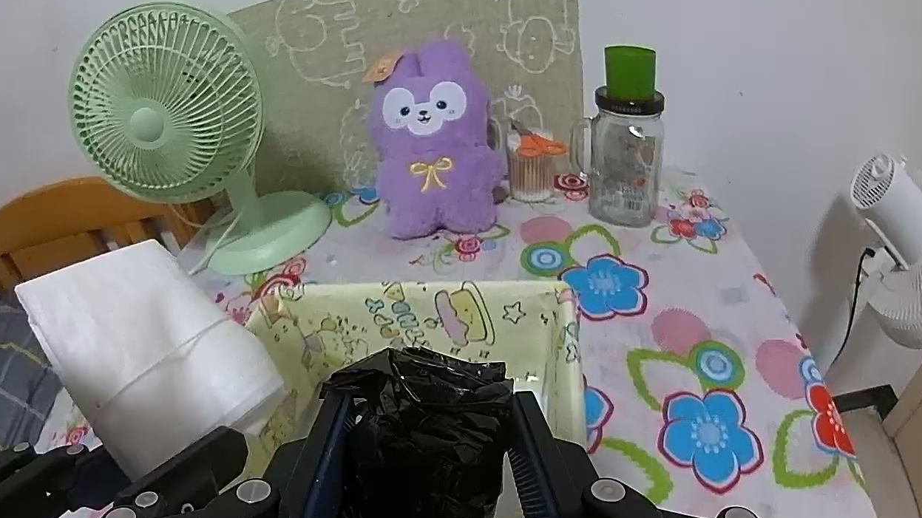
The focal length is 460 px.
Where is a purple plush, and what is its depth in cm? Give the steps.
Pixel: (430, 111)
Edge pixels: (377, 149), (487, 132)
Span in pixels = √((487 - 377)² + (149 - 132)²) = 111 px
Actual span ≈ 12.1 cm
Distance from the camera = focal length × actual span / span in pixels = 460 × 12.1 / 111 = 50.1 cm
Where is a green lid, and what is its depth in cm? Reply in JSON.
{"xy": [627, 64], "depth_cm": 36.7}
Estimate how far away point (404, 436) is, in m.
0.100
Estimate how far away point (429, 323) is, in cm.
28.8
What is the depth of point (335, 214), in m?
0.583
